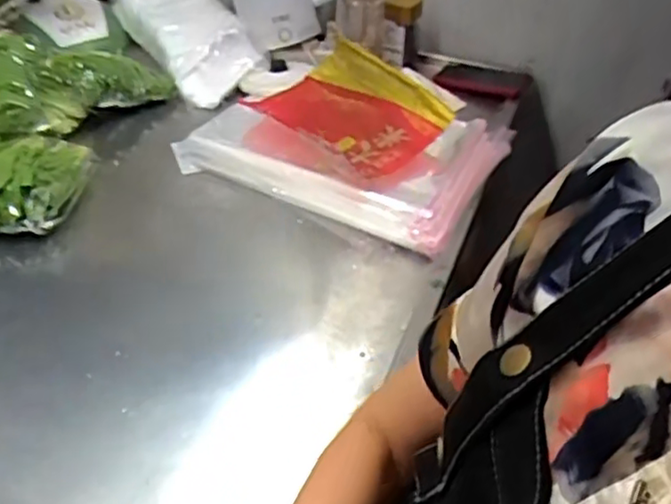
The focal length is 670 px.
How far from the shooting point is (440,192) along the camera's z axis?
938mm

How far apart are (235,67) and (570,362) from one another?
1.040 meters

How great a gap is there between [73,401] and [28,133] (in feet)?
1.783

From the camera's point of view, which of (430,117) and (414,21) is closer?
(430,117)

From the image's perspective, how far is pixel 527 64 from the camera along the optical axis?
1.240 meters

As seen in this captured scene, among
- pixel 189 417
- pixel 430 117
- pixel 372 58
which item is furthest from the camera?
pixel 372 58

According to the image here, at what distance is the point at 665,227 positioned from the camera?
0.266 metres

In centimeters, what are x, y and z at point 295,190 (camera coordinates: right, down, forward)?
(-6.1, -9.3, 101.0)

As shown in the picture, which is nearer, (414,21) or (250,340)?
(250,340)

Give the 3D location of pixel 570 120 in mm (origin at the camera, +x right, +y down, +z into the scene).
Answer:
(425, -237, 1216)

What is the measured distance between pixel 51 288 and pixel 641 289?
2.633 feet

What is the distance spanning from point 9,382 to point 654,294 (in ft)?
2.261

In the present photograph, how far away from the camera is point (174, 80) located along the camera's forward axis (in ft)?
4.330

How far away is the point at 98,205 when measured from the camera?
1.005 m

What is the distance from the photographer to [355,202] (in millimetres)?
975

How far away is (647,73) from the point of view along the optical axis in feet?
3.811

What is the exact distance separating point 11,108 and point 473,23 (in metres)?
0.798

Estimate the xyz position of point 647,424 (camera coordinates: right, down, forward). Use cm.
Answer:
(10.9, 6.0, 23.5)

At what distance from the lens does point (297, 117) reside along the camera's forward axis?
1118 millimetres

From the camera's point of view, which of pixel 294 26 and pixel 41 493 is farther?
pixel 294 26

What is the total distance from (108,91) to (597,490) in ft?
3.870

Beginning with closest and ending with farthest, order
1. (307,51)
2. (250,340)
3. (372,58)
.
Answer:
1. (250,340)
2. (372,58)
3. (307,51)

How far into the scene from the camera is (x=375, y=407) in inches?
18.41
